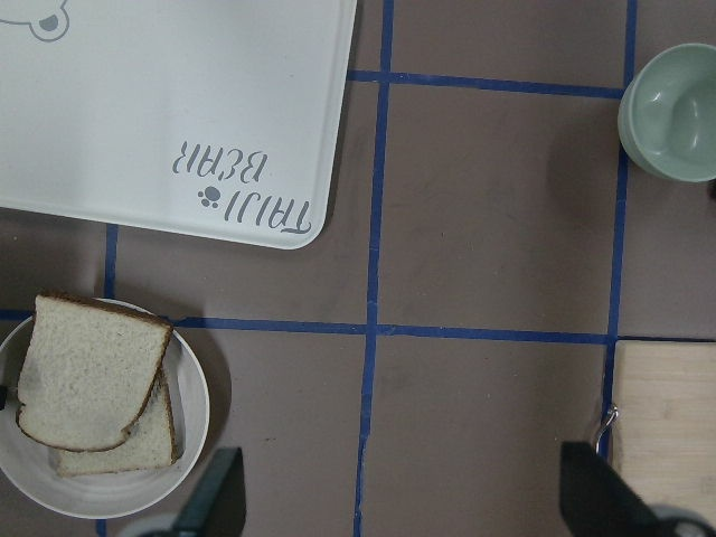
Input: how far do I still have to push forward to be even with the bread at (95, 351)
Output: The forward distance from the fingertips along the gripper's pointing direction to the bread at (95, 351) is 10.6 in.
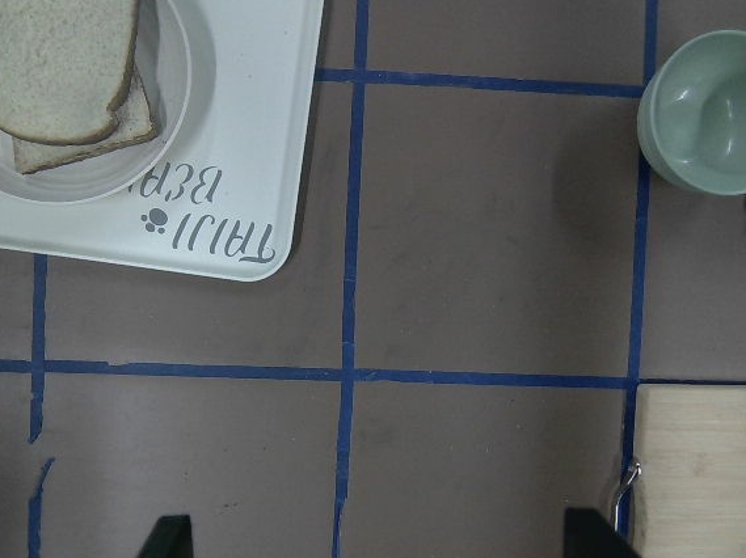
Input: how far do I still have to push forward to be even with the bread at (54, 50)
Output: The forward distance from the fingertips along the gripper's pointing direction to the bread at (54, 50) is 11.3 in.
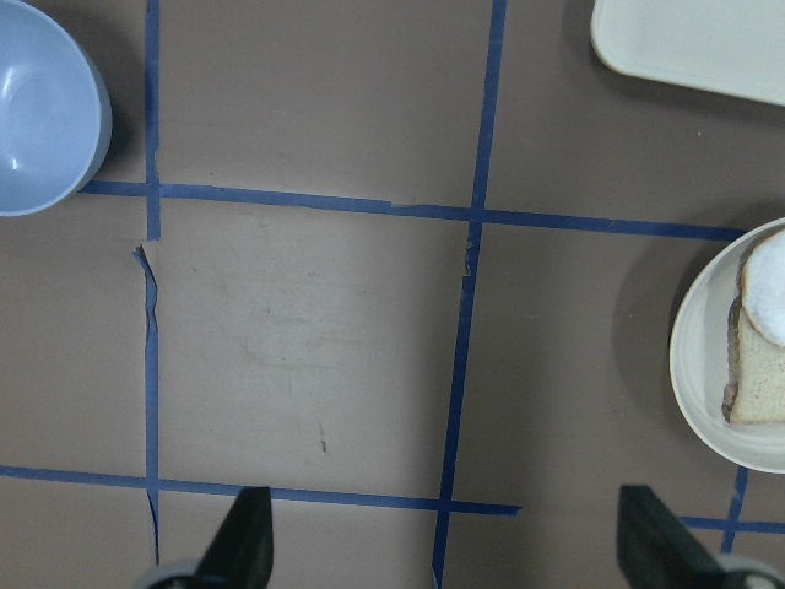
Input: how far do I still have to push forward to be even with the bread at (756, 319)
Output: The forward distance from the fingertips along the gripper's pointing direction to the bread at (756, 319) is 10.2 in.
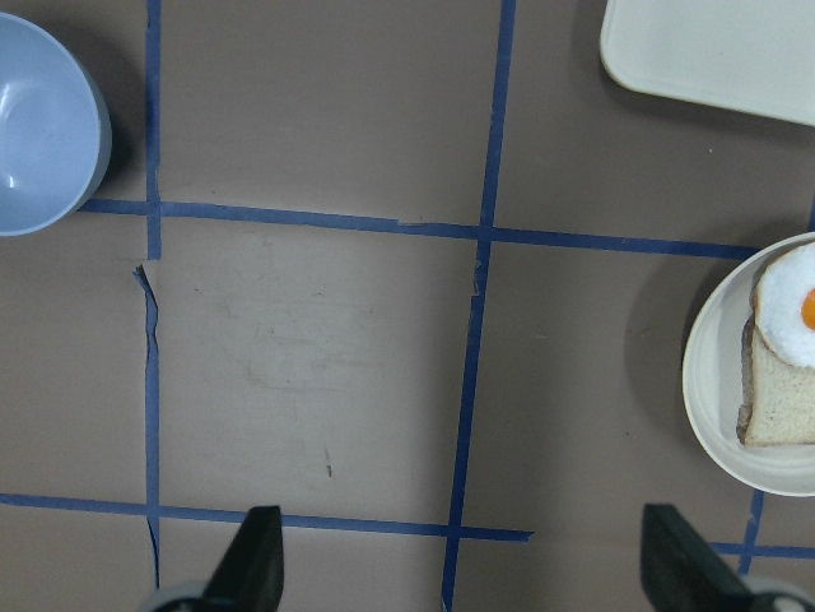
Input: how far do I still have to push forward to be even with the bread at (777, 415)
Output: The forward distance from the fingertips along the gripper's pointing direction to the bread at (777, 415) is 10.9 in.
